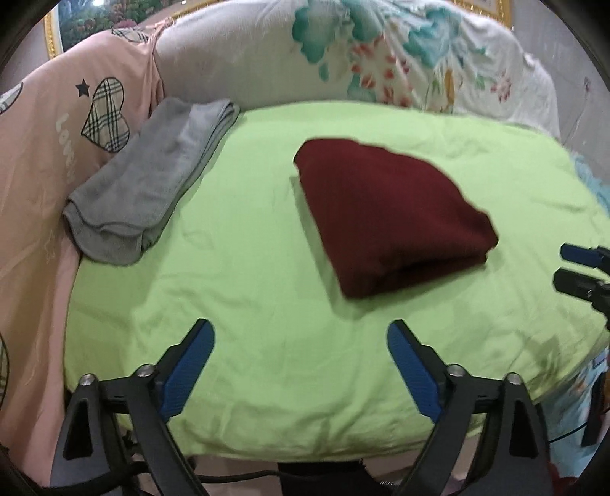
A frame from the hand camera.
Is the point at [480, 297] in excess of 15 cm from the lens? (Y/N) Y
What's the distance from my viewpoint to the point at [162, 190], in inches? 14.0 in
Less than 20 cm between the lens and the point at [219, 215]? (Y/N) N
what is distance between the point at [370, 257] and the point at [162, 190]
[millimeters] 360 mm
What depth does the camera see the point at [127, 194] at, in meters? 0.347 m
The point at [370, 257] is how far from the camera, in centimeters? 20.9 cm
